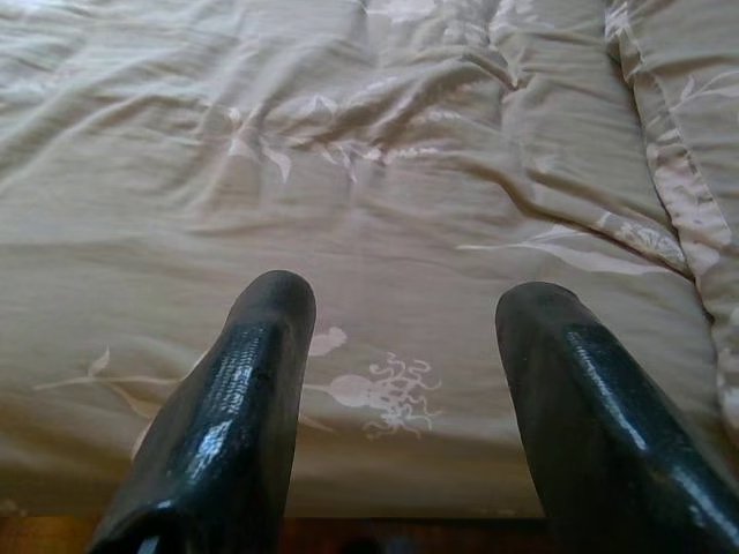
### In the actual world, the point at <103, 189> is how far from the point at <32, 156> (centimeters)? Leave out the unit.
7.1

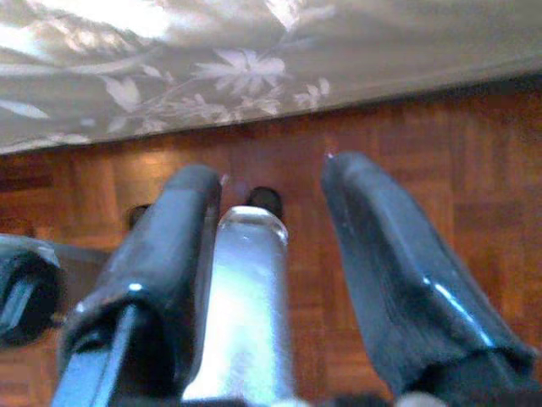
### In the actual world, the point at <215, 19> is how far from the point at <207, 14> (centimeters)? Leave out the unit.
0.7

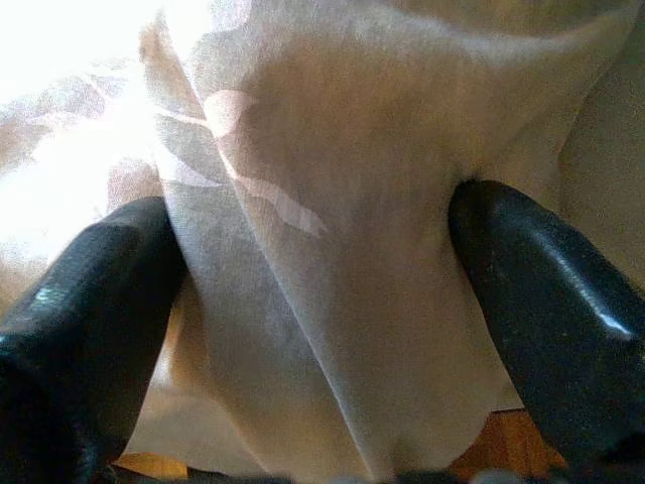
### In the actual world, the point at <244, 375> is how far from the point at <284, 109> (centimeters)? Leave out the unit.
5.6

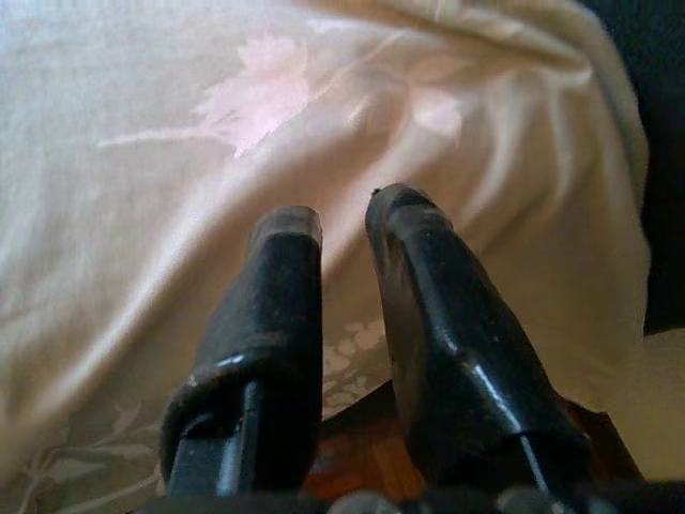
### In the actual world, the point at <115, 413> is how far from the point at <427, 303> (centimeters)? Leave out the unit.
17.6

